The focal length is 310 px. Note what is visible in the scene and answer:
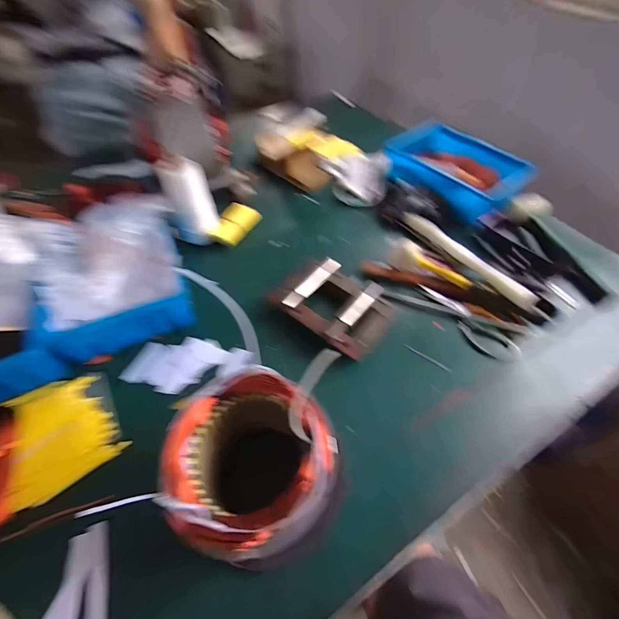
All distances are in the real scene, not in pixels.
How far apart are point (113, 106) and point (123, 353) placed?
3.075 feet

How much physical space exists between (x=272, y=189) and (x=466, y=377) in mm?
618

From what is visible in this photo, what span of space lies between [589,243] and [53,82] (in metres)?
1.501

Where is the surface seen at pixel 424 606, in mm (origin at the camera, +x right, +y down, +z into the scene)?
(165, 425, 442)

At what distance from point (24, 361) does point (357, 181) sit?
79.0 cm

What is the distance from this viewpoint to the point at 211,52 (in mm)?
2215

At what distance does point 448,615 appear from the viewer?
1.413 feet

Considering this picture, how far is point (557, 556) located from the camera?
0.977 metres

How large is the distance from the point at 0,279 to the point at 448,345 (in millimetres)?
707

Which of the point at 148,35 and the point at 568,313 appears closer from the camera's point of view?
the point at 568,313

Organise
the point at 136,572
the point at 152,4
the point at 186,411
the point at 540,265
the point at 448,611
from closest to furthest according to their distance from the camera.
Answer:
the point at 186,411
the point at 448,611
the point at 136,572
the point at 540,265
the point at 152,4

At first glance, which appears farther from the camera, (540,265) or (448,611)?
(540,265)

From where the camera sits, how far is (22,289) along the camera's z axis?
476 millimetres

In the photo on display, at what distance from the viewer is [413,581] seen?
0.460 metres

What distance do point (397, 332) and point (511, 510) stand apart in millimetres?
913

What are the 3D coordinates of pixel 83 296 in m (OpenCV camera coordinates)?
(-0.351, -0.020, 0.479)

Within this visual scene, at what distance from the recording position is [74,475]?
39.5 centimetres

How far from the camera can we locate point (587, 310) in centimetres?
57.4

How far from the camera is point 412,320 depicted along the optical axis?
0.551 metres

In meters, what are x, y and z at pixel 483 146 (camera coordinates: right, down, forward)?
(0.434, -0.407, 0.771)

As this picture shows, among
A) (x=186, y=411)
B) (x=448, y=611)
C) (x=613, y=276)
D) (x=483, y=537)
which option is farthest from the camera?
(x=483, y=537)

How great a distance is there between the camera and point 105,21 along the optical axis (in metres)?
0.877

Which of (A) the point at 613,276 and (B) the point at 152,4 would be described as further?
(B) the point at 152,4
